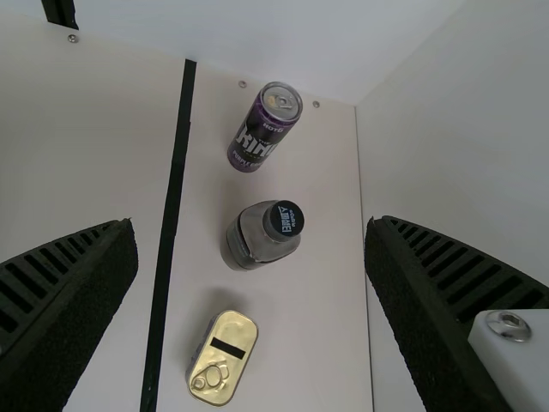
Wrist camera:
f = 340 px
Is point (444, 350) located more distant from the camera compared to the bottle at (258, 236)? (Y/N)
N

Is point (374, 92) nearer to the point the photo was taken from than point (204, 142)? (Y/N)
N

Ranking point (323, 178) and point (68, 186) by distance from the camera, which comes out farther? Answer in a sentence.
Point (323, 178) lies farther out.

